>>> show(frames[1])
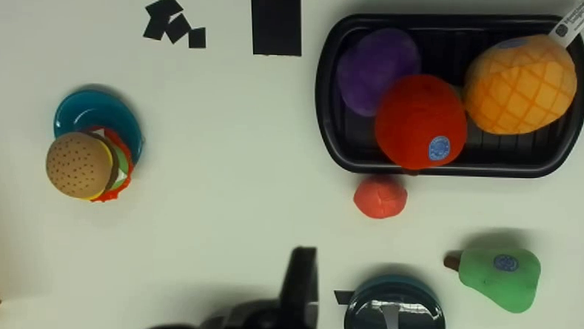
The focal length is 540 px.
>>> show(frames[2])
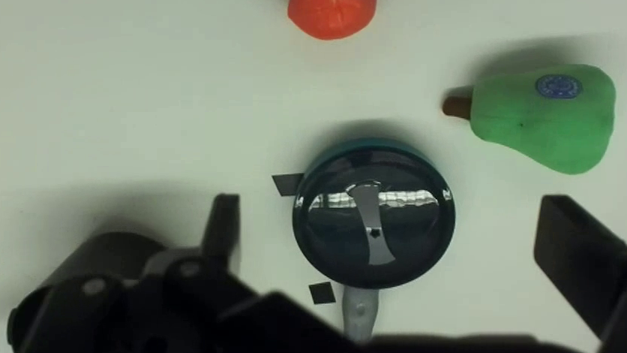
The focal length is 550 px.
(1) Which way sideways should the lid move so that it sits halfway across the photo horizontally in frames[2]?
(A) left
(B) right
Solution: (A) left
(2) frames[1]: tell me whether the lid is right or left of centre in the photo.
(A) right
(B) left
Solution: (A) right
